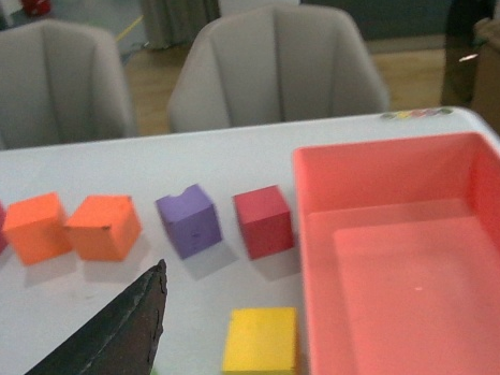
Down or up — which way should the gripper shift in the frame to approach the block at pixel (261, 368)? down
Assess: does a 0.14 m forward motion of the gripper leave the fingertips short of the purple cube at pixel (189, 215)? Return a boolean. True
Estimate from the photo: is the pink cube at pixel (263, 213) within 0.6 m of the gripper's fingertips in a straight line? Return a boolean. True
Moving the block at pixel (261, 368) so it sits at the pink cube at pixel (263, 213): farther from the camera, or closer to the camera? farther
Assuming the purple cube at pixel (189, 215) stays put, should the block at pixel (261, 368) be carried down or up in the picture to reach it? up
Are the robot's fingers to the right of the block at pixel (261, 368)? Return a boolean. True
